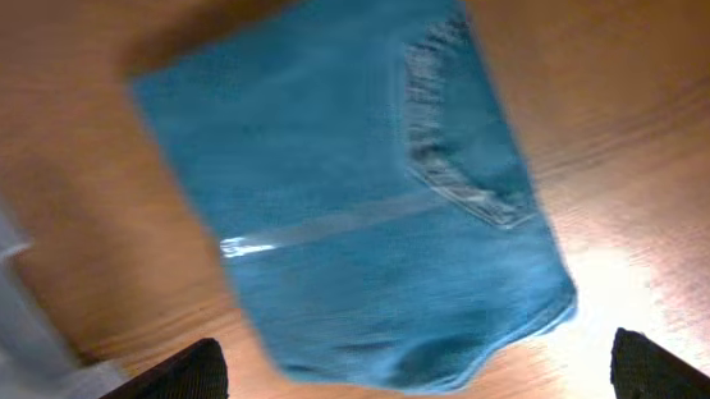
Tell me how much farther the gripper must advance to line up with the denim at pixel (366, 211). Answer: The approach depth from the fingertips to the denim at pixel (366, 211) is about 18 cm.
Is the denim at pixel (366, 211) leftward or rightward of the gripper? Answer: In the photo, the denim at pixel (366, 211) is found to the left of the gripper.
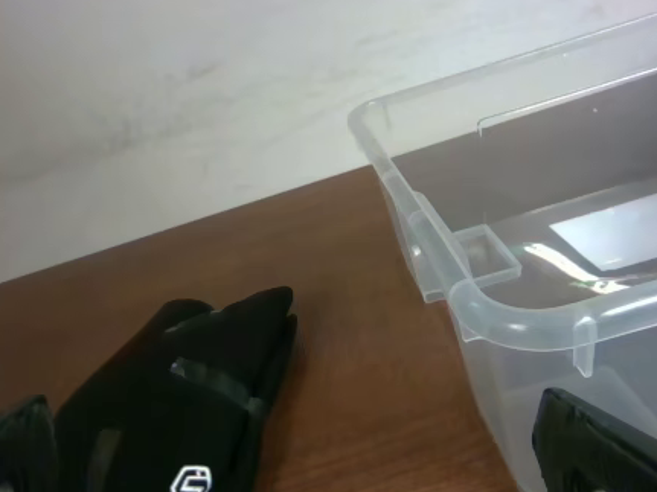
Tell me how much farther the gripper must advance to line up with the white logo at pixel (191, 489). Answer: The approach depth from the fingertips to the white logo at pixel (191, 489) is about 10 cm.
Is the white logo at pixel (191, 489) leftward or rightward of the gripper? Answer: In the photo, the white logo at pixel (191, 489) is found to the left of the gripper.
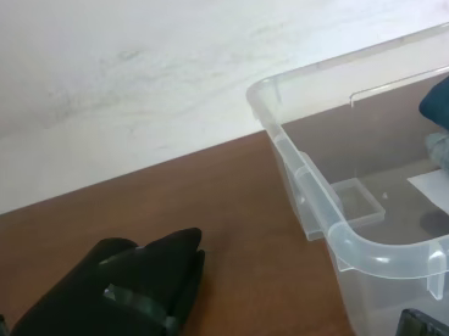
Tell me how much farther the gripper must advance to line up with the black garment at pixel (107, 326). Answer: The approach depth from the fingertips to the black garment at pixel (107, 326) is about 14 cm.
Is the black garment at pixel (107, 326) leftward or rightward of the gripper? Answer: In the photo, the black garment at pixel (107, 326) is found to the left of the gripper.
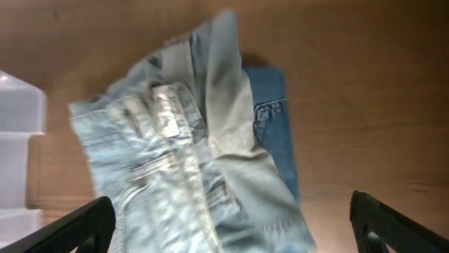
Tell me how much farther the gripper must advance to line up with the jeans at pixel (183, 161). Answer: The approach depth from the fingertips to the jeans at pixel (183, 161) is about 11 cm.
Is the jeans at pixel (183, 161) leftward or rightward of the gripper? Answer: In the photo, the jeans at pixel (183, 161) is found to the left of the gripper.
